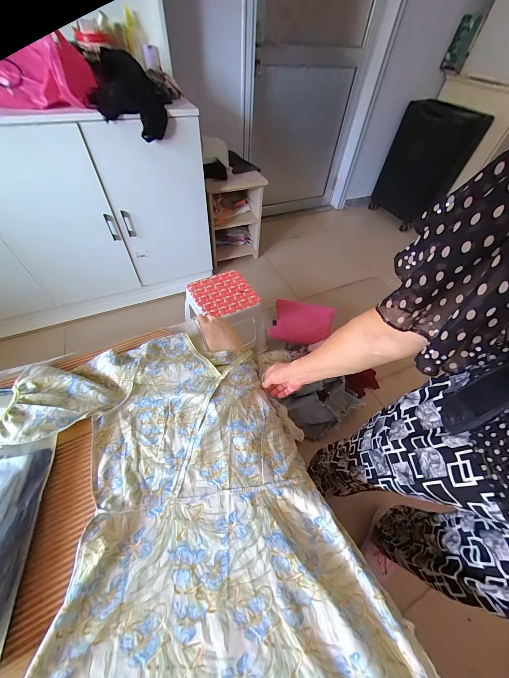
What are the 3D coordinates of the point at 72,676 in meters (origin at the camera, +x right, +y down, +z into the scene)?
(-0.219, 0.408, 0.301)

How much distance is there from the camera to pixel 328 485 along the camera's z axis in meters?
0.72

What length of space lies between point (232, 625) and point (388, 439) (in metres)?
0.35

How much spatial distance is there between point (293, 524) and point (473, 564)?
0.936 ft

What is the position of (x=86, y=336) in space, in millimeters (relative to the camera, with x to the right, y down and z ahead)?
(-923, -15, 1372)

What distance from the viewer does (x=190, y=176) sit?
112.6 cm

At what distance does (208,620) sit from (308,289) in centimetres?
178.2

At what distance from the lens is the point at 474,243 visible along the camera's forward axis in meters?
0.16

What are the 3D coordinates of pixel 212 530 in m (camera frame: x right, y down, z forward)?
(-0.067, 0.300, 0.391)

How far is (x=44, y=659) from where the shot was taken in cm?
30.3

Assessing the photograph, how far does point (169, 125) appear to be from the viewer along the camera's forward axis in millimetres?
903

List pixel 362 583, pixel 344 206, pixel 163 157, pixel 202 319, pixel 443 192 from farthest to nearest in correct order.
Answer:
pixel 344 206
pixel 443 192
pixel 163 157
pixel 202 319
pixel 362 583

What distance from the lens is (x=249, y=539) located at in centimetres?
38.5

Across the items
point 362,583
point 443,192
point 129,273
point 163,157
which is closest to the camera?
point 362,583

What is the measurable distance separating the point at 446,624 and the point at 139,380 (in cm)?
118.4

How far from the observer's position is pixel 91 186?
37.26 inches

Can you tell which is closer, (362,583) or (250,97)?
(362,583)

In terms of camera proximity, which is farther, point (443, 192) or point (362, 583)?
point (443, 192)

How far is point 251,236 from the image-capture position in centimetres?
159.5

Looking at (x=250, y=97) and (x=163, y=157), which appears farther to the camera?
(x=250, y=97)

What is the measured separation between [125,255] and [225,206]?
0.62m

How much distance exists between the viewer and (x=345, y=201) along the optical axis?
2111 mm

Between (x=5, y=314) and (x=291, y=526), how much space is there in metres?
1.49
